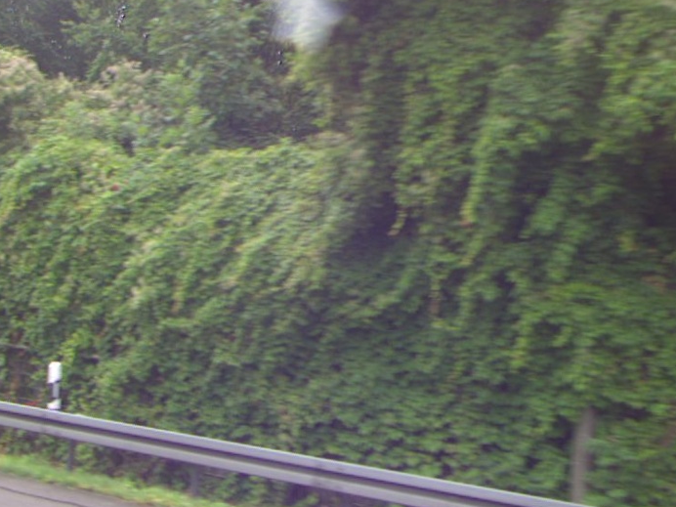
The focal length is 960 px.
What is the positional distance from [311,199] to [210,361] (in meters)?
2.59

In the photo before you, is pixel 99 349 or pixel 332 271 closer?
pixel 332 271

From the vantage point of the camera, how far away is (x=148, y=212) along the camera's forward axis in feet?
45.3

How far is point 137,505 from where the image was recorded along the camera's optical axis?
995cm

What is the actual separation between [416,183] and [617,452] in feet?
12.7

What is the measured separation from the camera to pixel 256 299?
1224cm

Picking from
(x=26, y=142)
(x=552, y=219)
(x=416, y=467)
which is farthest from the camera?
(x=26, y=142)

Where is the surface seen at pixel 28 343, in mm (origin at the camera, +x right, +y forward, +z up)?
(-4898, 14983, -1365)

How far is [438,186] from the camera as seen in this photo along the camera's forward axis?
1050 centimetres

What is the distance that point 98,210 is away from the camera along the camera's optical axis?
13.8m

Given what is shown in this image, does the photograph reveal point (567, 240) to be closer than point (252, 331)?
Yes

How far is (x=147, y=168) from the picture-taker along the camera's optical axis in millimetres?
14386

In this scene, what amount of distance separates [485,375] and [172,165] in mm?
5833

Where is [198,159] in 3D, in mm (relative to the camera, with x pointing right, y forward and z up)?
(-2016, 14061, 1274)

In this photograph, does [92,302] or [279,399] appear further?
[92,302]

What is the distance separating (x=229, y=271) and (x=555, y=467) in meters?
4.84

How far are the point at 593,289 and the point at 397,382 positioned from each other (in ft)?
9.26

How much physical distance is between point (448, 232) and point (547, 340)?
1.57 m

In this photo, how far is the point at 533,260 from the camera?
10217 mm

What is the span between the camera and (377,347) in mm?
11881

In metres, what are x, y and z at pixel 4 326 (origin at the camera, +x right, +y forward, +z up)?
(-5.34, 15.16, -1.12)

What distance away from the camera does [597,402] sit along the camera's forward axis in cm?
1025

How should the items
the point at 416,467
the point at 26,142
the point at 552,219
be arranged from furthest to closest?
the point at 26,142, the point at 416,467, the point at 552,219
